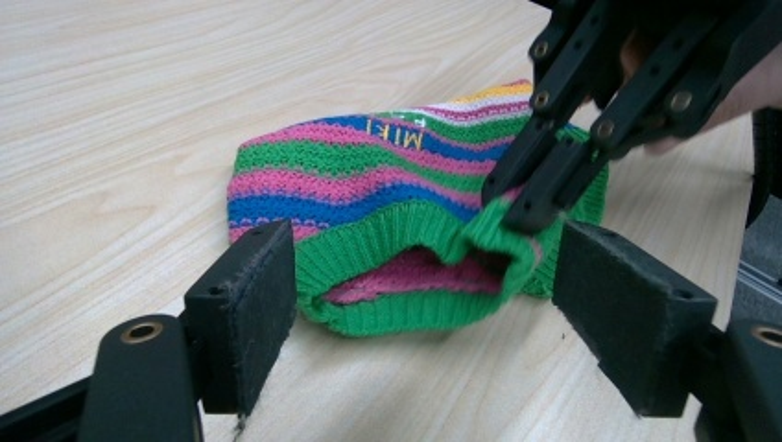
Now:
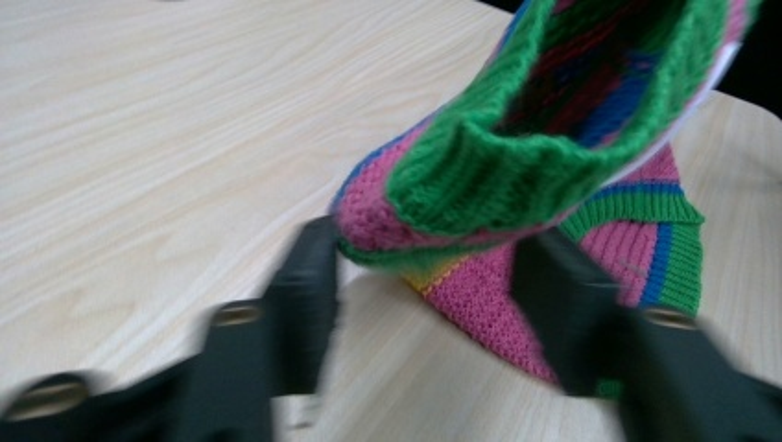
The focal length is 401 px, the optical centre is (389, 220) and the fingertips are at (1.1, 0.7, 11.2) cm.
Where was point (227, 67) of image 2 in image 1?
[244, 22]
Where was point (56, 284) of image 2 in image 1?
[86, 186]
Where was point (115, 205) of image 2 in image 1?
[138, 128]
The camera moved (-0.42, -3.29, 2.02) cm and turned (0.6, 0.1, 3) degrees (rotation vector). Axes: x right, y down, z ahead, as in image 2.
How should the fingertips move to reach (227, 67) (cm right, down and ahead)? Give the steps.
In image 1: (244, 22)
Lens distortion: small
With the camera's turn undone = (244, 22) rotated by (-0.6, -0.1, -3) degrees = (234, 35)
Parallax in y = 35 - 67 = -32 px
Pixels from centre = 35 - 220 = -185 px
Depth = (focal length * move down - pixels from centre * move ahead) / parallax = (401 * (-3.29) - (-185) * 2.02) / (-32) = (-1319.29 - (-373.7)) / (-32) = -945.59 / (-32) = 29.5 cm
Right of the camera = (x - centre x) * depth / focal length = (227 - 389) * 29.5 / 401 = -11.9 cm
Down from the camera = (y - centre y) * depth / focal length = (67 - 220) * 29.5 / 401 = -11.3 cm
From the fingertips = (right, down, depth) - fingertips = (-11.9, -11.3, 29.5) - (1.1, 0.7, 11.2) = (-13.0, -12.0, 18.3) cm
If I closed now, would that point be between the fingertips? no
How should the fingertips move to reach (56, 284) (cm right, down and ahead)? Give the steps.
In image 1: (86, 186)
Lens distortion: small
With the camera's turn undone = (86, 186) rotated by (-0.6, -0.1, -3) degrees = (84, 206)
Parallax in y = 206 - 284 = -78 px
Pixels from centre = 206 - 220 = -14 px
Depth = (focal length * move down - pixels from centre * move ahead) / parallax = (401 * (-3.29) - (-14) * 2.02) / (-78) = (-1319.29 - (-28.28)) / (-78) = -1291.01 / (-78) = 16.6 cm
Right of the camera: about -14.0 cm
Down from the camera: about 2.7 cm
From the fingertips = (right, down, depth) - fingertips = (-14.0, 2.7, 16.6) - (1.1, 0.7, 11.2) = (-15.1, 2.0, 5.4) cm
If I closed now, would that point be between the fingertips? no
